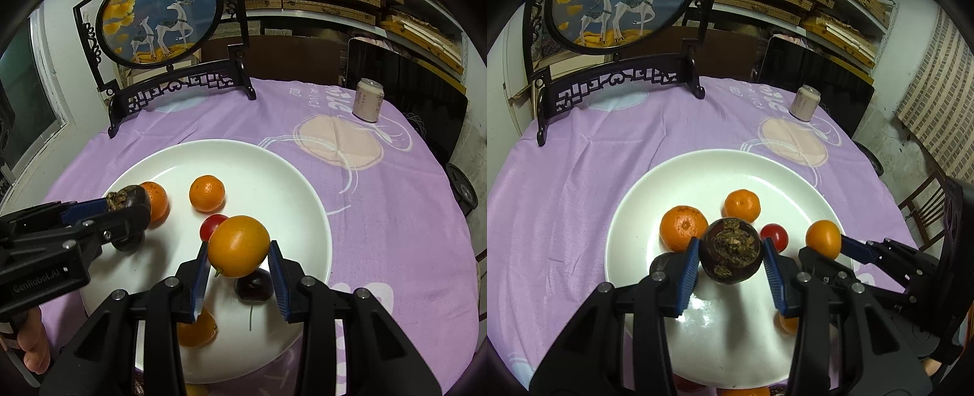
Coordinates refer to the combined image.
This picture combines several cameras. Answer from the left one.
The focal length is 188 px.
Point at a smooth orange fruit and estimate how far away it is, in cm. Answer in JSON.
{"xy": [239, 245], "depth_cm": 9.9}
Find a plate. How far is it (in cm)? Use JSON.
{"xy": [243, 158], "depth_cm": 22.0}
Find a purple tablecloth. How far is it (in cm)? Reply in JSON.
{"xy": [380, 213], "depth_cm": 17.7}
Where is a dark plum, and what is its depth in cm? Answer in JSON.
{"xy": [253, 286], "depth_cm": 12.5}
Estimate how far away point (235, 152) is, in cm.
22.3
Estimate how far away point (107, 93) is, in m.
0.346
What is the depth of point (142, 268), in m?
0.161
